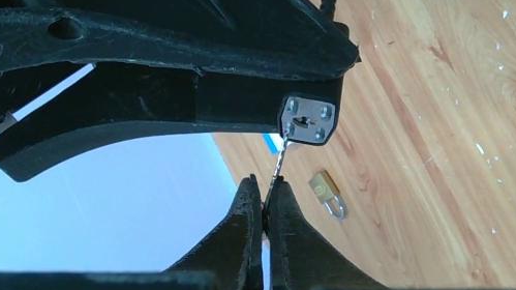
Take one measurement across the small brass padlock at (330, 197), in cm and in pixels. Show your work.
Actual span ≈ 5.9 cm
Endpoints: (316, 174), (343, 218)
Apparent span = √((343 - 316)² + (218 - 174)²) = 52 px
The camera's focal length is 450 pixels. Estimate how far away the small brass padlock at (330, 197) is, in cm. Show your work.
Depth = focal length · actual span / apparent span = 450 · 5.9 / 52 = 51.1 cm
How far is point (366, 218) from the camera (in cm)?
48.1
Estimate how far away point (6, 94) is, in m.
0.151
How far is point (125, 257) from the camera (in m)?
0.687
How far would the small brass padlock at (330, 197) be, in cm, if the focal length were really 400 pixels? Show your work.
Depth = focal length · actual span / apparent span = 400 · 5.9 / 52 = 45.4 cm
